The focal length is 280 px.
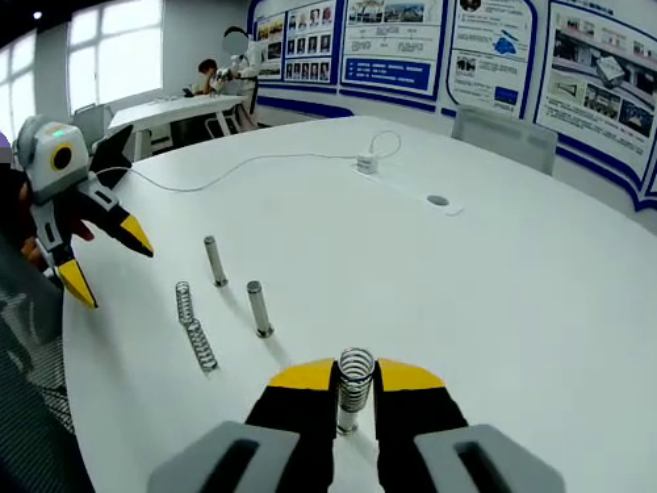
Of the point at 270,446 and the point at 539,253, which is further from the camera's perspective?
the point at 539,253

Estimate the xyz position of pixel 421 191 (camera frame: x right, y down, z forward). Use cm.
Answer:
(17.6, -10.5, 50.1)

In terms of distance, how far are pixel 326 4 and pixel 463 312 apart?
11.433 ft

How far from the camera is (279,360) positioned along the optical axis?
0.22m

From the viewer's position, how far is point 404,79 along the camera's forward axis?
209.5 cm

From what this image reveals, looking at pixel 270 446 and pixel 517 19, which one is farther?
pixel 517 19

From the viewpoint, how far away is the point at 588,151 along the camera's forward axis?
1.18 metres

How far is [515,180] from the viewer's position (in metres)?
0.61

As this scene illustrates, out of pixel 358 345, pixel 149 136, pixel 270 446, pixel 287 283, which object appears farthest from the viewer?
pixel 149 136

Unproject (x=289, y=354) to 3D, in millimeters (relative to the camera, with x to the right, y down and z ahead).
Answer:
(-34, 92, 223)

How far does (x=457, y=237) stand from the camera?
37.5 cm

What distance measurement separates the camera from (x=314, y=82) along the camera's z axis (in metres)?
2.99

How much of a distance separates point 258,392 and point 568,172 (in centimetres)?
220.6

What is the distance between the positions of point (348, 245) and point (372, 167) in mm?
255

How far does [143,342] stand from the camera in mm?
214

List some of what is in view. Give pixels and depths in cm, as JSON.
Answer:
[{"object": "spring", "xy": [355, 368], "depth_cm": 12.1}]

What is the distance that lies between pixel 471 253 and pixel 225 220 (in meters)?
0.36

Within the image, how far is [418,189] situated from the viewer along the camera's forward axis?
1.655 feet
